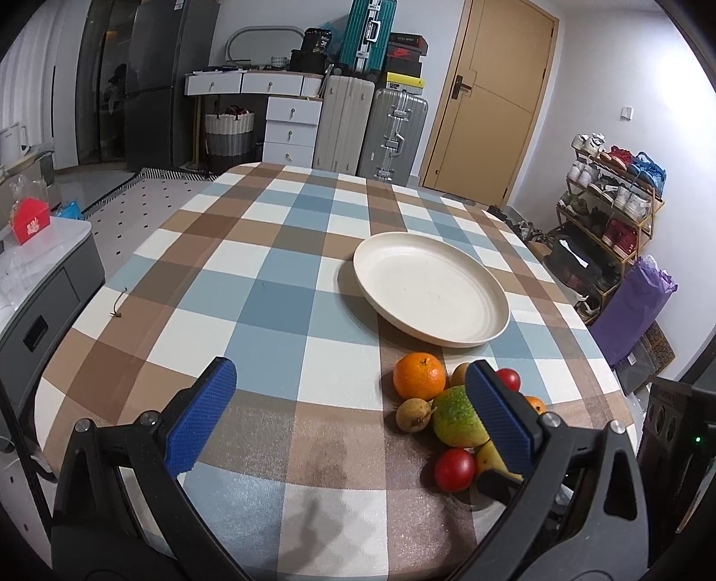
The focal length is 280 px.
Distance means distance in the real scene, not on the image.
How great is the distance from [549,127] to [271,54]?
8.070ft

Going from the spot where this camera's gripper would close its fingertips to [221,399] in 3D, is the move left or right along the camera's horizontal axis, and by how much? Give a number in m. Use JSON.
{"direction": "left", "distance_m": 0.050}

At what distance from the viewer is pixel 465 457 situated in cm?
14.6

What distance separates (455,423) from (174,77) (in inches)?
86.56

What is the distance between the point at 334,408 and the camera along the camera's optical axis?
0.625 ft

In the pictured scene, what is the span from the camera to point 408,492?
0.144 metres

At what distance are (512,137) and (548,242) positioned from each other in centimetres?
116.8

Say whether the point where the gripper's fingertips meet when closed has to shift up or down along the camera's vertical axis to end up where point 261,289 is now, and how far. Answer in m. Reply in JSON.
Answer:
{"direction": "up", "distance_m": 0.026}

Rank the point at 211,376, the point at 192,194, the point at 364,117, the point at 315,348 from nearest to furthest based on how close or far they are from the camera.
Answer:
the point at 211,376
the point at 315,348
the point at 192,194
the point at 364,117

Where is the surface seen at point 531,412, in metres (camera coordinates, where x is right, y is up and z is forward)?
(0.061, -0.044, 0.070)

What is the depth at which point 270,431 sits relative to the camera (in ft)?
0.541

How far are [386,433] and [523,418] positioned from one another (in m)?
0.136

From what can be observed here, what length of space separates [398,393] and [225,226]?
31.2 cm

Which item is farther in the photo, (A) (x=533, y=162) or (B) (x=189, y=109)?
(A) (x=533, y=162)

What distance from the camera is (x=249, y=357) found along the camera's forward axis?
209 mm

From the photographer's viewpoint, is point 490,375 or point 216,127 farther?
point 216,127

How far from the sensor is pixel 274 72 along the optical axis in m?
1.319

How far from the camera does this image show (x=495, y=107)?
181.0 centimetres

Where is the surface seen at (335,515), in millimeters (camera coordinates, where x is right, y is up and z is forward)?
(-9, -148, 125)

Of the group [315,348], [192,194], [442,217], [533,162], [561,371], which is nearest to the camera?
[315,348]

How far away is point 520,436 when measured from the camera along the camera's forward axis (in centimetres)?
6.3

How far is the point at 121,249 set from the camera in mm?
911

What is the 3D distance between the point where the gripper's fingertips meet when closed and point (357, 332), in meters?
0.128

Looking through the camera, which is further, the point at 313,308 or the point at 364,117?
the point at 364,117

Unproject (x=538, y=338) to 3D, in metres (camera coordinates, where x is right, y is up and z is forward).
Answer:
(0.252, -0.078, 0.302)

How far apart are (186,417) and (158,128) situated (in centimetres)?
219.9

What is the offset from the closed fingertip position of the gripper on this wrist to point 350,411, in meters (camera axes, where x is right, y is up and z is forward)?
(0.000, -0.064, 0.061)
